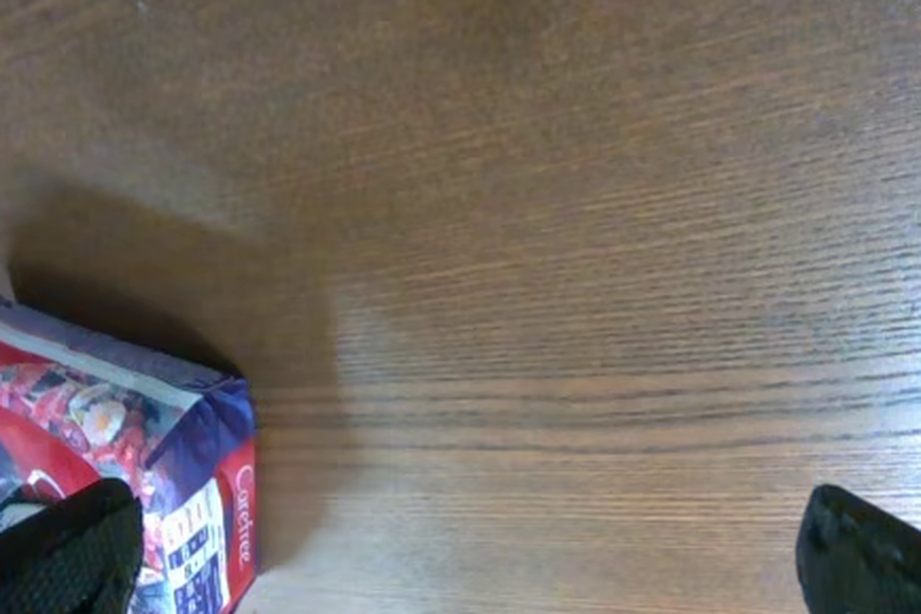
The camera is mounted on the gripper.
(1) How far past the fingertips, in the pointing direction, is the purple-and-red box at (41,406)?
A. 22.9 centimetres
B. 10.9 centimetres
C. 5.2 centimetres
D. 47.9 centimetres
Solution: B. 10.9 centimetres
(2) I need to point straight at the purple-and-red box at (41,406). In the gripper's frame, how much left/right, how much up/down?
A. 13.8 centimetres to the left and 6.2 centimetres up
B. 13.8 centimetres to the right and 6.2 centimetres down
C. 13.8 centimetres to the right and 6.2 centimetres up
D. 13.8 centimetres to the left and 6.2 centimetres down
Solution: D. 13.8 centimetres to the left and 6.2 centimetres down
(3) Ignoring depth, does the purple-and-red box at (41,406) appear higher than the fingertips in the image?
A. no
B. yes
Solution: B. yes
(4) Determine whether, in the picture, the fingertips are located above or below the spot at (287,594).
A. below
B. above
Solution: B. above
